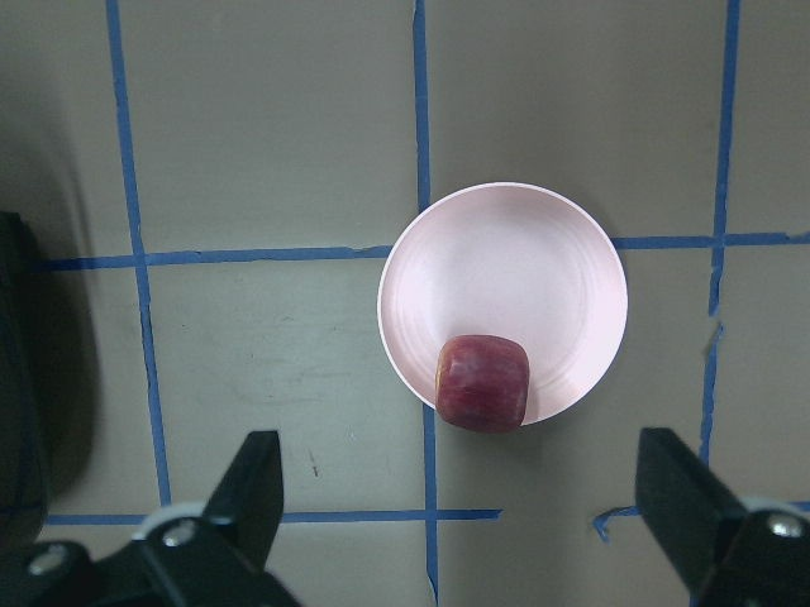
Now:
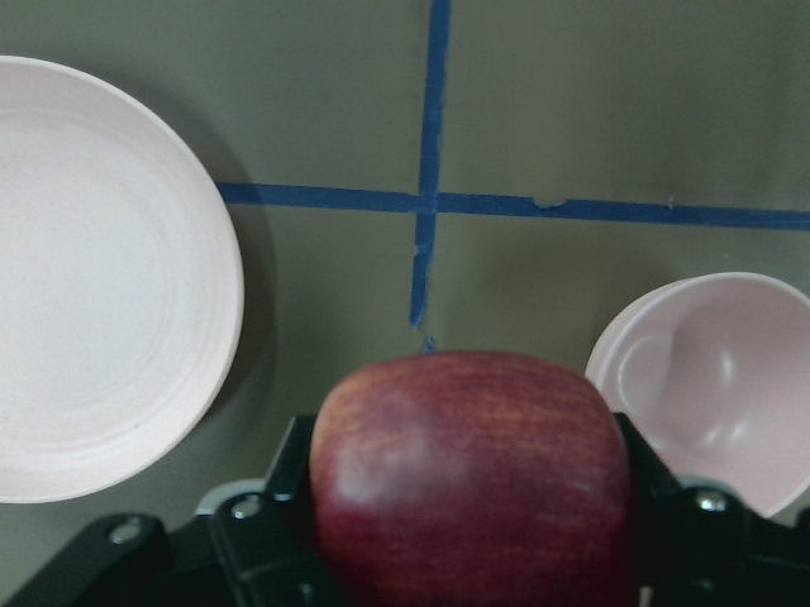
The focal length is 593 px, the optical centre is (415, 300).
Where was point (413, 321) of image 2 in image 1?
[711, 314]
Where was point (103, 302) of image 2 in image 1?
[530, 314]
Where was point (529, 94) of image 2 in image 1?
[783, 170]
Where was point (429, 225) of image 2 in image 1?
[720, 254]
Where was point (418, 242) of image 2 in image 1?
[713, 265]
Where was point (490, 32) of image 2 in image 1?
[758, 135]
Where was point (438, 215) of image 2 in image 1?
[726, 248]
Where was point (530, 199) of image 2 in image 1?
[784, 233]
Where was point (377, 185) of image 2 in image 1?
[689, 233]
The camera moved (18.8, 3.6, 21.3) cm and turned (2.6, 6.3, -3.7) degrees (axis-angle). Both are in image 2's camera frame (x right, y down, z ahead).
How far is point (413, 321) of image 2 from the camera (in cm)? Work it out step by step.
In image 1: (711, 314)
Lens distortion: small
Corrected for the turn = (711, 314) rotated by (-2.6, -6.3, 3.7) degrees = (632, 356)
Parallax in x = 632 - 413 = 219 px
Pixels from centre = 632 - 415 = 217 px
Depth = (focal length · move right - pixels from centre · move ahead) / parallax = (593 · 18.8 - 217 · 21.3) / 219 = (11148.4 - 4622.1) / 219 = 6526.3 / 219 = 29.8 cm
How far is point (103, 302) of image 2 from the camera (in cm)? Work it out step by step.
In image 1: (530, 314)
Lens distortion: small
Corrected for the turn = (530, 314) rotated by (-2.6, -6.3, 3.7) degrees = (462, 346)
Parallax in x = 462 - 103 = 359 px
Pixels from centre = 462 - 415 = 47 px
Depth = (focal length · move right - pixels from centre · move ahead) / parallax = (593 · 18.8 - 47 · 21.3) / 359 = (11148.4 - 1001.1) / 359 = 10147.3 / 359 = 28.3 cm
